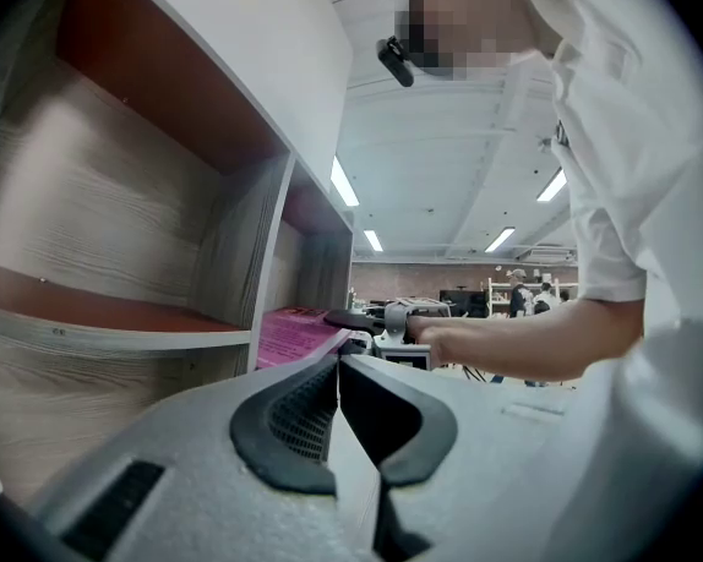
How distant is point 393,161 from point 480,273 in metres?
3.583

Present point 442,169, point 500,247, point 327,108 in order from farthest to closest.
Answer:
point 500,247 → point 442,169 → point 327,108

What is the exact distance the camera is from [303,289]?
44.0 centimetres

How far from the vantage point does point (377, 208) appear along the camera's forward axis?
3166 mm

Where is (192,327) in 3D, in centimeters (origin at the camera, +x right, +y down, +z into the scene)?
(-12.2, 3.9, 11.4)

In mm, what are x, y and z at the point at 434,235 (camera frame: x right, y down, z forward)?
(1865, -997, 3926)

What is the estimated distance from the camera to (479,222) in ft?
10.201

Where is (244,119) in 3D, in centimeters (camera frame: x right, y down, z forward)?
(-10.9, -16.6, 13.2)

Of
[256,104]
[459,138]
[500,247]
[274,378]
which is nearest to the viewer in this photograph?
[274,378]

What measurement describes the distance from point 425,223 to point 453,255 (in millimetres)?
1376

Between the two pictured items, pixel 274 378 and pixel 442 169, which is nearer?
pixel 274 378

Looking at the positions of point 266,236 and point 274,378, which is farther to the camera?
point 266,236

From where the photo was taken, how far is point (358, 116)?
145.0 centimetres

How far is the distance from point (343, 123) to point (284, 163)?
2004mm

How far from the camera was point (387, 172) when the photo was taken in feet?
7.361

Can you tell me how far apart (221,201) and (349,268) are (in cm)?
28.4

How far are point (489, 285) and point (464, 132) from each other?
372.5 centimetres

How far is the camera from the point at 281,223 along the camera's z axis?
0.365 metres

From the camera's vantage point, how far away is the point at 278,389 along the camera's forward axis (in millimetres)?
66

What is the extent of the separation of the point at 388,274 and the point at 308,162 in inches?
167.86

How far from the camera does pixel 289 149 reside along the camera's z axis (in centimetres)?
18.1

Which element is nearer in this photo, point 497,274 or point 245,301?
point 245,301

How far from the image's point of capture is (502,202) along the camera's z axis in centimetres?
243.5
